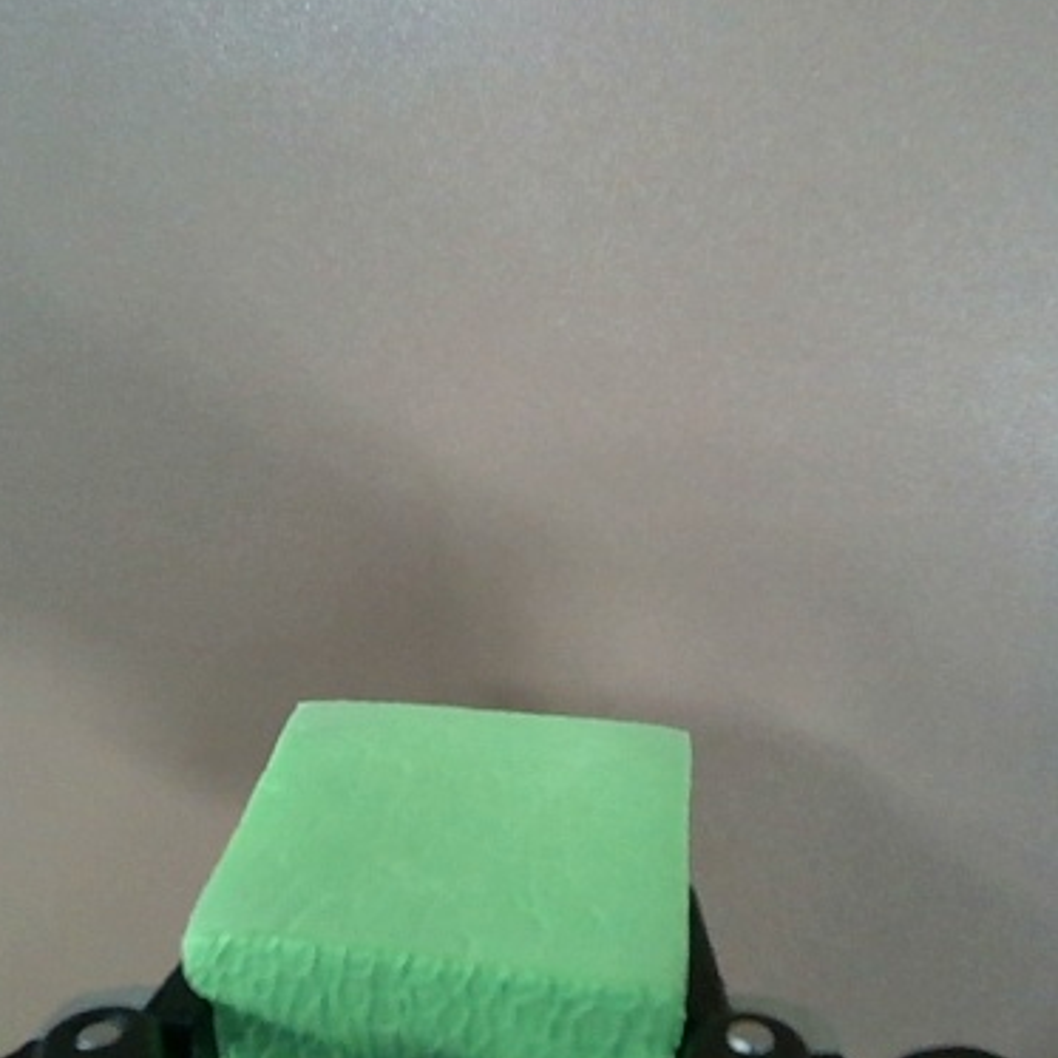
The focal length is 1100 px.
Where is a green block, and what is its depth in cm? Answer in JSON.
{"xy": [441, 928], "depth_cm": 11.8}
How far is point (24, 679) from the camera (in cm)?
24.2
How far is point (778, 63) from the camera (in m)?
0.190
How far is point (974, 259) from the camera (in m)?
0.195
